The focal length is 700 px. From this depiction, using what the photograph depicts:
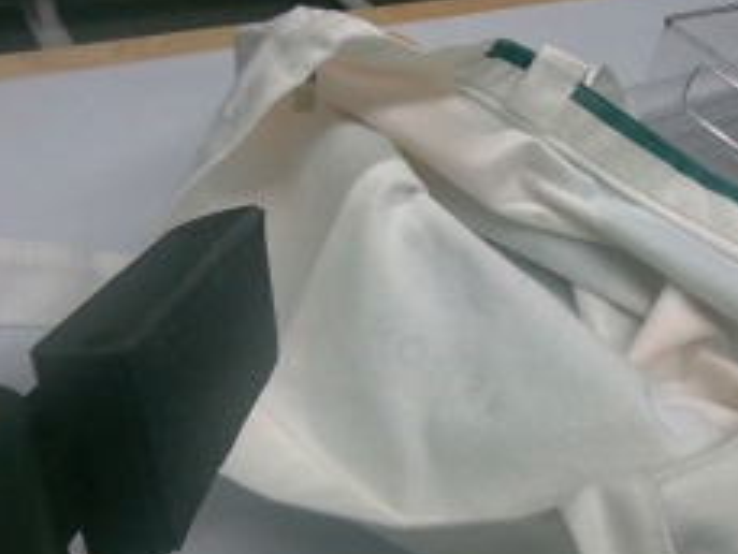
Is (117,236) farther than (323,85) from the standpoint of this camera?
Yes

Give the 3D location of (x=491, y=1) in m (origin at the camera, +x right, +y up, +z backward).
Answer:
(0.108, 0.244, -0.606)

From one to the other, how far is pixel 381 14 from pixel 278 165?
0.325 m

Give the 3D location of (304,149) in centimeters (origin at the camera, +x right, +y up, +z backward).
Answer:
(-2.4, 4.9, -27.9)

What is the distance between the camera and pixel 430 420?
0.212m

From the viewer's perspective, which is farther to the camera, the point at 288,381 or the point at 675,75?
the point at 675,75

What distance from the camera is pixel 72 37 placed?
5.709 ft

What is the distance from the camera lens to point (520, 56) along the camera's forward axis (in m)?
0.303

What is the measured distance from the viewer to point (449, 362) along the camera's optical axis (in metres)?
0.216

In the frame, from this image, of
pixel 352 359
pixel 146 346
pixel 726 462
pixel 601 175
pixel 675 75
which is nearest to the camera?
pixel 146 346

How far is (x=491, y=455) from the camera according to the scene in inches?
7.97

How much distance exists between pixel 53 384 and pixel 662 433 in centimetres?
16.6

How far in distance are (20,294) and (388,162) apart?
120 mm

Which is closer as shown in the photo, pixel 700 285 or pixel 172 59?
pixel 700 285

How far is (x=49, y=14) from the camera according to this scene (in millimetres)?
1679

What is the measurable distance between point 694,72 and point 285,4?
1.789 m

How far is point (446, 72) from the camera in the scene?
11.39 inches

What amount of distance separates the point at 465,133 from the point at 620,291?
0.101 m

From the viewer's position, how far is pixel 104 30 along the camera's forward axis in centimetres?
178.2

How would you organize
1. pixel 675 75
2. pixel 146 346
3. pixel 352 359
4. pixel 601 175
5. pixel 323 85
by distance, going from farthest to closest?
pixel 675 75 → pixel 601 175 → pixel 323 85 → pixel 352 359 → pixel 146 346

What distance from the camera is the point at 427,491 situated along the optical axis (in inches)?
8.16

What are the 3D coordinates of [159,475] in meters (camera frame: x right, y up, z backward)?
(-0.021, -0.020, -0.077)

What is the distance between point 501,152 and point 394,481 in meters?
0.154
